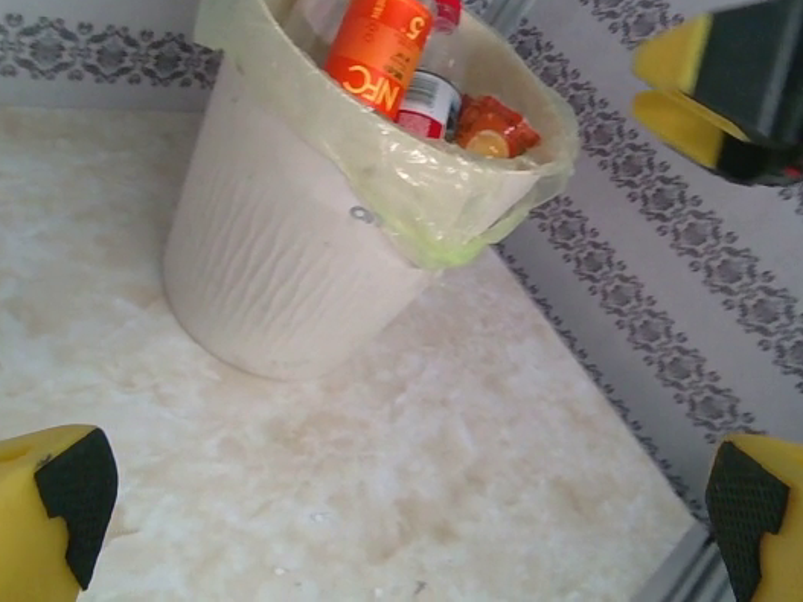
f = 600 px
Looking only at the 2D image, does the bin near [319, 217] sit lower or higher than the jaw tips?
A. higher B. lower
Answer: A
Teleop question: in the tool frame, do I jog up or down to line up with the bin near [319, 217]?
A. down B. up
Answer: A
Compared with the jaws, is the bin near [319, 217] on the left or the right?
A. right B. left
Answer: B
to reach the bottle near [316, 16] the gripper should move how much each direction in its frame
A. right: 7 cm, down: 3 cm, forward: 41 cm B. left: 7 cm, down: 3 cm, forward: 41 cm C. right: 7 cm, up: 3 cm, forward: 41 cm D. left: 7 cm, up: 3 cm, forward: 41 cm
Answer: D
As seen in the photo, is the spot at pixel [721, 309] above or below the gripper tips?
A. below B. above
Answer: B
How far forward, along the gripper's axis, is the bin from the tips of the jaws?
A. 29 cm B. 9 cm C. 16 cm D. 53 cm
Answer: A
